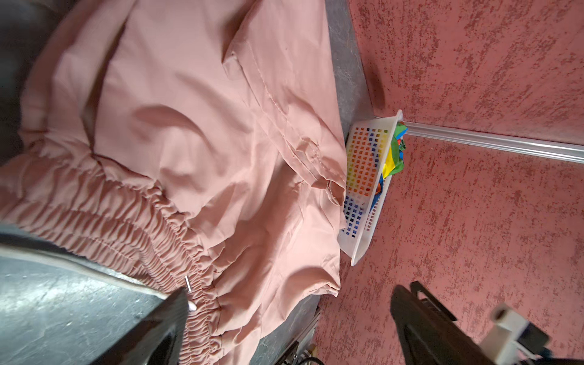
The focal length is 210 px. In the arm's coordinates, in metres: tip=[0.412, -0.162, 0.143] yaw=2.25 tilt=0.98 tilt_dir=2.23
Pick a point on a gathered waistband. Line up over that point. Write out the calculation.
Gathered waistband: at (126, 221)
Spot straight below the gripper: (159, 214)
Error right in the image ≈ -0.018 m
Error up in the image ≈ 0.006 m (measured in the arm's xy plane; from this camera angle, the point appears below the landing spot)
Image right, in the arm's axes = (cos(yaw), sin(yaw)) = (cos(2.25), sin(2.25)) = (-0.628, 0.778)
Image up, in the arm's axes = (-sin(yaw), cos(yaw)) = (-0.778, -0.628)
Move = error right × image right + error up × image up = -0.018 × (-0.628, 0.778) + 0.006 × (-0.778, -0.628) = (0.007, -0.018) m
New position = tip + move = (0.412, -0.162) + (0.007, -0.018) = (0.419, -0.180) m
Distance to move = √(0.007² + (-0.018)²) = 0.019 m
Lined up already (within 0.02 m)? 0.019 < 0.02, so yes
